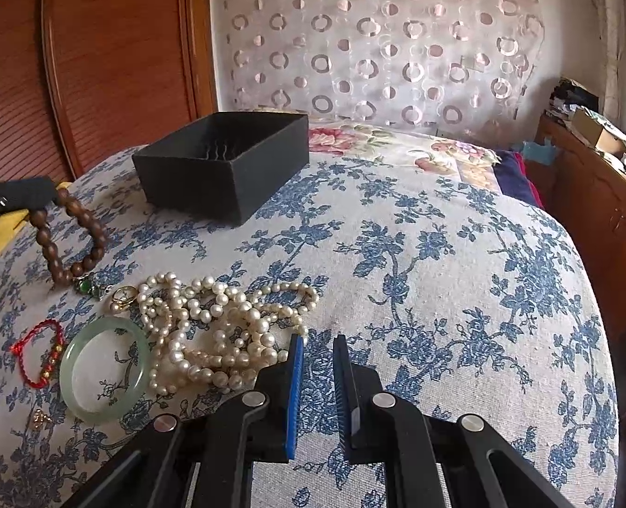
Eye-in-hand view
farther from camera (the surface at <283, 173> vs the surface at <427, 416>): surface at <283, 173>
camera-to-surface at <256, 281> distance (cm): 18
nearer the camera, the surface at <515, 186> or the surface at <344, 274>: surface at <344, 274>
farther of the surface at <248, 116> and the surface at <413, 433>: surface at <248, 116>
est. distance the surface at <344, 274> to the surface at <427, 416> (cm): 12
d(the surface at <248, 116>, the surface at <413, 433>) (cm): 32
